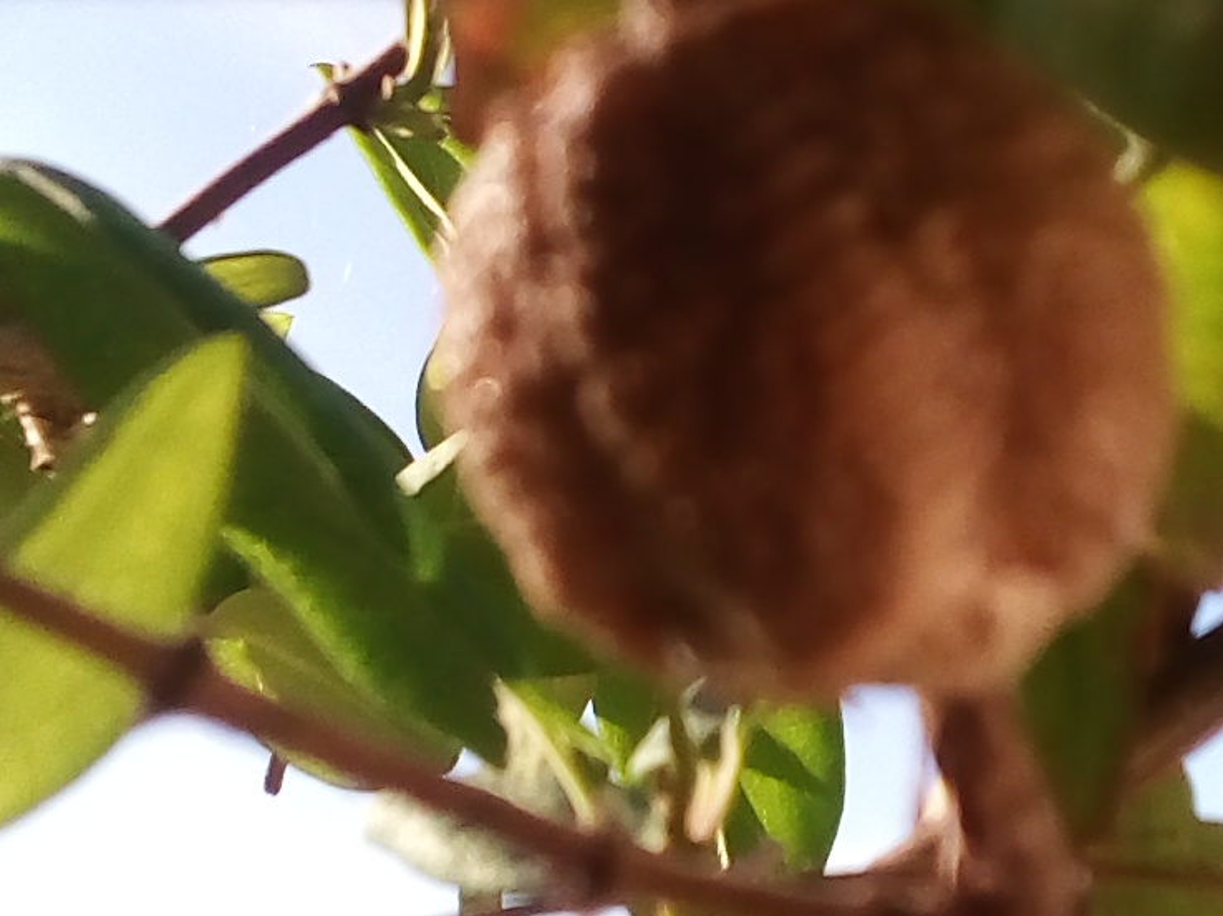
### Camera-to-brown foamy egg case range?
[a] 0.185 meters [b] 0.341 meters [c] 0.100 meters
[c]

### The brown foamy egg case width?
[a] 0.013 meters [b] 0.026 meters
[b]

